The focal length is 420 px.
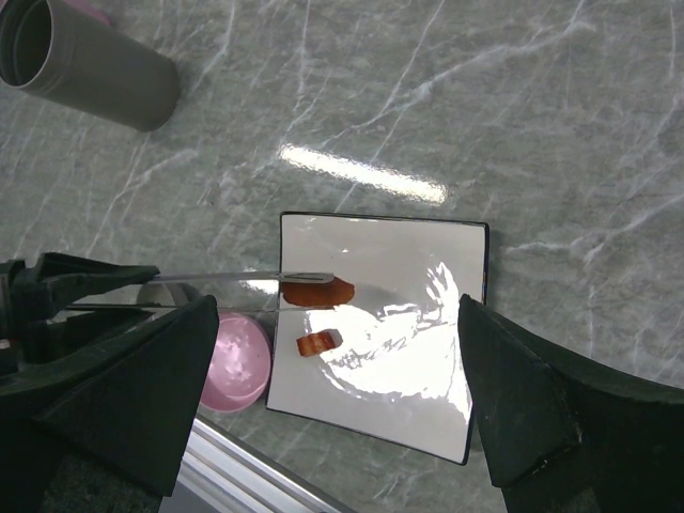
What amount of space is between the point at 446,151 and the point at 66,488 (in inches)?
15.15

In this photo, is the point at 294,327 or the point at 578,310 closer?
the point at 578,310

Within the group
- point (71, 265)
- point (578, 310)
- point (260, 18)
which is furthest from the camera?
point (260, 18)

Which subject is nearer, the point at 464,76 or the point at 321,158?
the point at 464,76

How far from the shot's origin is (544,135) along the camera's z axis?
0.367 m

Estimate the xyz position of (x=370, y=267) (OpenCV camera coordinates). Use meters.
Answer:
(0.020, 0.013, 0.417)

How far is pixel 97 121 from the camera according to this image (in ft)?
1.988

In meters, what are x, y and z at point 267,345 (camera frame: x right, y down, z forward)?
(-0.090, 0.099, 0.456)

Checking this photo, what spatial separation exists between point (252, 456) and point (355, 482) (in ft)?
0.428

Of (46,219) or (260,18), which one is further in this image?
(46,219)

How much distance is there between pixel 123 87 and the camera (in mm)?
478

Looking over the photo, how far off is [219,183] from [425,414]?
352 mm

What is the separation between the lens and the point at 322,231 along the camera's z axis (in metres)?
0.433

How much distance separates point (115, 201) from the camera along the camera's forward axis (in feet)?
1.930

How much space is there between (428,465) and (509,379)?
0.355 m

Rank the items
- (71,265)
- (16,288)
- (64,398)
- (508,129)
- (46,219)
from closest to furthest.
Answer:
(64,398) < (16,288) < (71,265) < (508,129) < (46,219)

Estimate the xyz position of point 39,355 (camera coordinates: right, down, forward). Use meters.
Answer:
(-0.188, 0.061, 0.250)

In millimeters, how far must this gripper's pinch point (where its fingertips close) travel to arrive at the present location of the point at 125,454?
78

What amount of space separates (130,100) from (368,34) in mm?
290

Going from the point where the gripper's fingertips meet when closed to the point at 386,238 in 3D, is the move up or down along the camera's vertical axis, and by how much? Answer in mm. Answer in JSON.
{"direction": "up", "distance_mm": 33}

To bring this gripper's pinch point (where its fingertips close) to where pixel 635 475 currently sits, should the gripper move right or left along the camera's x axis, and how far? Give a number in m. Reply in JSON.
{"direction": "right", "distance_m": 0.046}

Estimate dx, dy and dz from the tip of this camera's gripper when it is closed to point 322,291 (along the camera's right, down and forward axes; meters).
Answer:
(-0.018, 0.012, 0.196)

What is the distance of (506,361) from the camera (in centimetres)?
10.2

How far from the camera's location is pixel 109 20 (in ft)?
1.962

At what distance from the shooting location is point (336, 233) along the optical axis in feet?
1.405

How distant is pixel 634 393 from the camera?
0.066 meters

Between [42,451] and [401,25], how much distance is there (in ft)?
1.488
